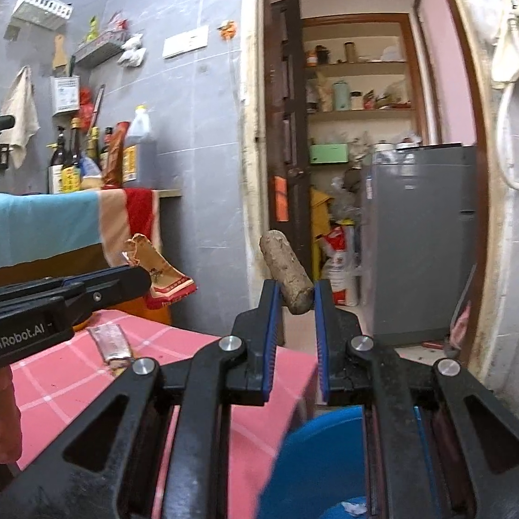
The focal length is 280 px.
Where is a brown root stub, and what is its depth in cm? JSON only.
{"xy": [295, 286], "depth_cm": 10.9}
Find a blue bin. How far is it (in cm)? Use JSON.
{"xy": [334, 448], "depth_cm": 29.8}
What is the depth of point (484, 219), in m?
0.696
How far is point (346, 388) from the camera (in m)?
0.062
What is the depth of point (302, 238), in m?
1.560
